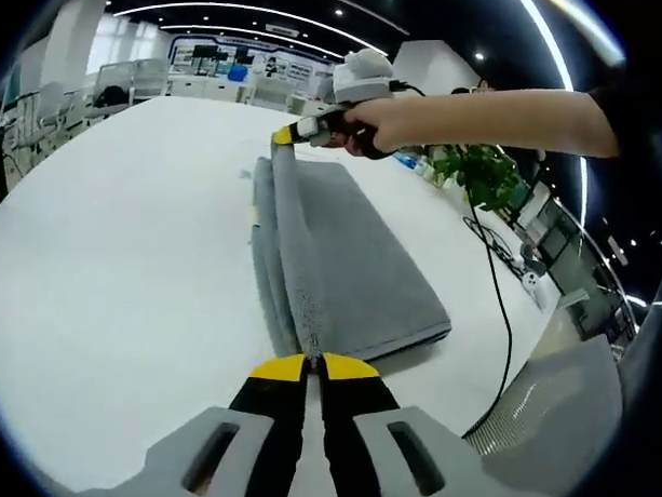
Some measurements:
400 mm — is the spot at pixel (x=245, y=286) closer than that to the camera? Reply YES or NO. YES
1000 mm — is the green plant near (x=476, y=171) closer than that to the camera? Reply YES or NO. YES
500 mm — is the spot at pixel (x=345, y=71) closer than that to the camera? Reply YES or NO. YES
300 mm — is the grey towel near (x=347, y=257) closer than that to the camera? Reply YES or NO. YES
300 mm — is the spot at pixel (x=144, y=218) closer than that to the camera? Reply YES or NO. YES
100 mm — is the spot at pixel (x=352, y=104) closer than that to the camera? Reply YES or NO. NO
